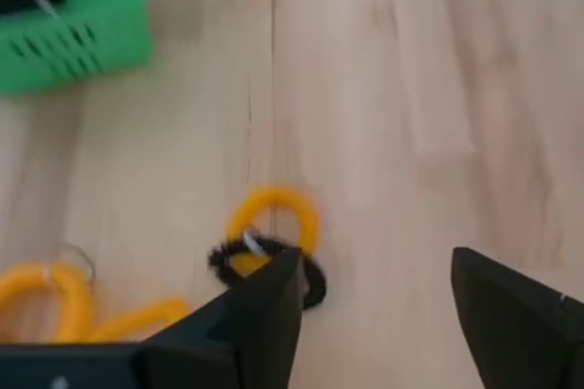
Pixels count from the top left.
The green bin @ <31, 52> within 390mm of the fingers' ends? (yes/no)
Yes
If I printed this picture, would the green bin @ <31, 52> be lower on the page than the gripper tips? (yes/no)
No
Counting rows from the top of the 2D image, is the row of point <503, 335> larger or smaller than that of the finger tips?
Larger
